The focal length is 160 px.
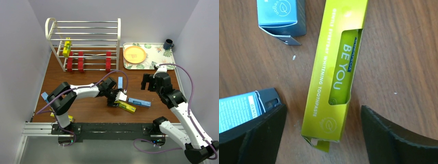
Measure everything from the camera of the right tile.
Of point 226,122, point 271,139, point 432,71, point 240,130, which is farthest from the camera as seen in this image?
point 432,71

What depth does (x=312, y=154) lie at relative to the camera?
6.62 inches

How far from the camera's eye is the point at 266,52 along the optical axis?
0.17 m

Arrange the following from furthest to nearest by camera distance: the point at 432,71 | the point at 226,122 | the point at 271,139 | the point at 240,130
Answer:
1. the point at 432,71
2. the point at 226,122
3. the point at 271,139
4. the point at 240,130

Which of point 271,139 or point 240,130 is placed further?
point 271,139

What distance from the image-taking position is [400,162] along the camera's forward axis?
0.217 feet

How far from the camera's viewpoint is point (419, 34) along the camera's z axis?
156 mm

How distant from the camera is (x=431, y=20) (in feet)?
0.51

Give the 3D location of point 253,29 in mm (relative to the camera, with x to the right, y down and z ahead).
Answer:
(-78, -55, 165)

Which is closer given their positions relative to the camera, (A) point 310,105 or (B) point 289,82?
(A) point 310,105

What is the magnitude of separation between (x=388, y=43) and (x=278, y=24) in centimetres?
10.7

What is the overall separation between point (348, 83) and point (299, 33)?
2.66 inches

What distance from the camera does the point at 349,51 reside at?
13.6 centimetres

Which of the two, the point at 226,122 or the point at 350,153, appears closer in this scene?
the point at 226,122

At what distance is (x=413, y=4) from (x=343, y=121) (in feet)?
0.44

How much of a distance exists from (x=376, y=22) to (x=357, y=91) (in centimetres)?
7.3

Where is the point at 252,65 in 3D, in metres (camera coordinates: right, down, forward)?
(-0.081, -0.017, 0.167)

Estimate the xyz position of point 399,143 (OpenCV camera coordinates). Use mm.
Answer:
(31, 27, 67)

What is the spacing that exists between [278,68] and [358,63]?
0.08 m

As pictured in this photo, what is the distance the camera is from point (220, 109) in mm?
131

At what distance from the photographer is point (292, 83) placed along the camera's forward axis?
0.17 m

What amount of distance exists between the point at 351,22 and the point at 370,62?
53 millimetres

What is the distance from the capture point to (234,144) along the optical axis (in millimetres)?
69
